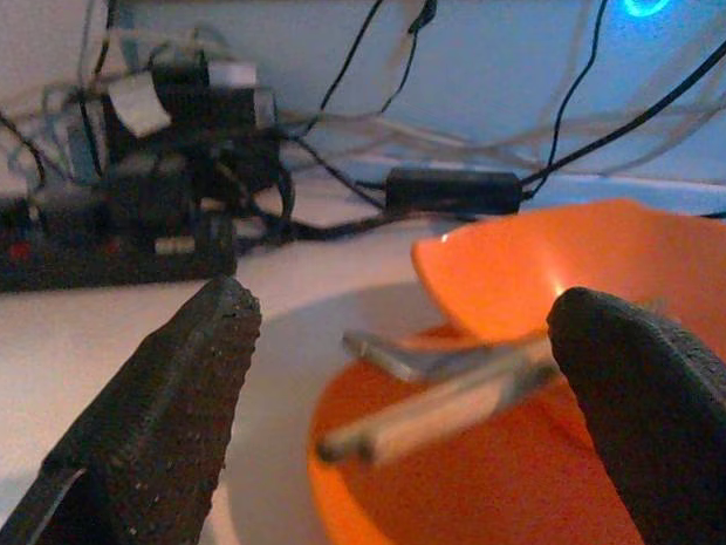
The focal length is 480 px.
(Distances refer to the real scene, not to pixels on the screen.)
**Question:** Between point 579,271 and point 438,242, how far is it?
**Answer:** 3.4 in.

**Question:** Verify: point 602,128 has smaller depth from the camera than point 577,383.
**Answer:** No.

**Question:** how far away is point 602,128 from point 662,27
**Answer:** 3.6 in.

